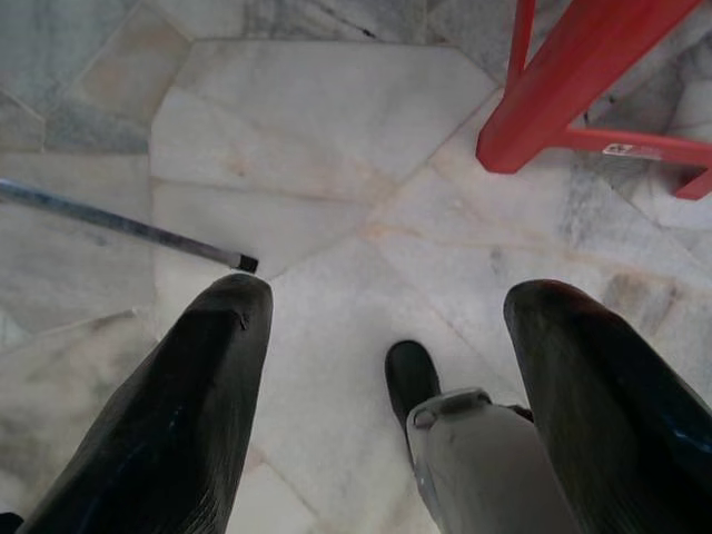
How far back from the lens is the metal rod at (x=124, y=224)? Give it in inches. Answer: 20.2 inches
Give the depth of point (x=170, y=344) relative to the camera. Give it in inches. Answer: 2.7 inches
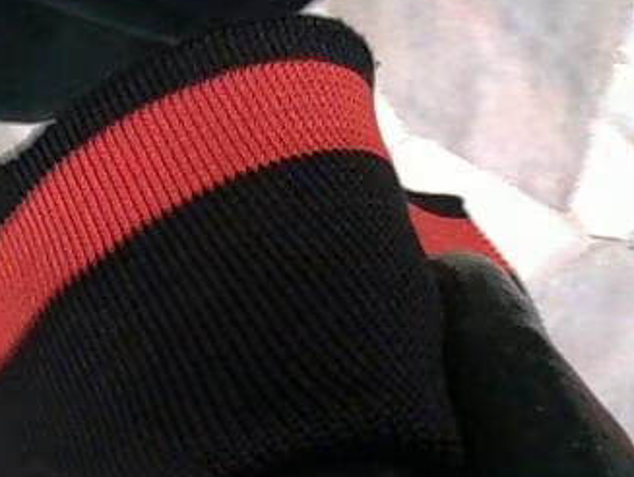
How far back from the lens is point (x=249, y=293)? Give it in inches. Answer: 2.4 inches
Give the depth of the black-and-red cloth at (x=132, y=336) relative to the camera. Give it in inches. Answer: 2.6 inches
